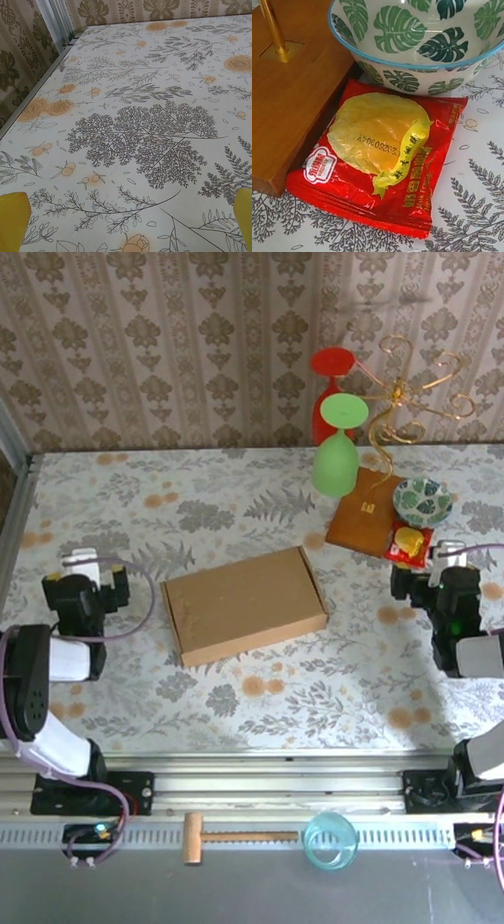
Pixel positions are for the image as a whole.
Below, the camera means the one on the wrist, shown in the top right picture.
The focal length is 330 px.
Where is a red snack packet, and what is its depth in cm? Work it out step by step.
Location: (378, 155)
Edges: (323, 134), (442, 168)
Apparent size = √((442 − 323)² + (168 − 134)²) = 124 px
Physical size ≈ 7.1 cm
Depth = focal length × physical size / apparent size = 330 × 7.1 / 124 = 18.9 cm
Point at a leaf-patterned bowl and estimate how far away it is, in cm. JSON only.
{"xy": [424, 19], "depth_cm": 26.5}
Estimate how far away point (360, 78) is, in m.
0.24
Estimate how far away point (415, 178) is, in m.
0.18
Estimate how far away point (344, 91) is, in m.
0.22
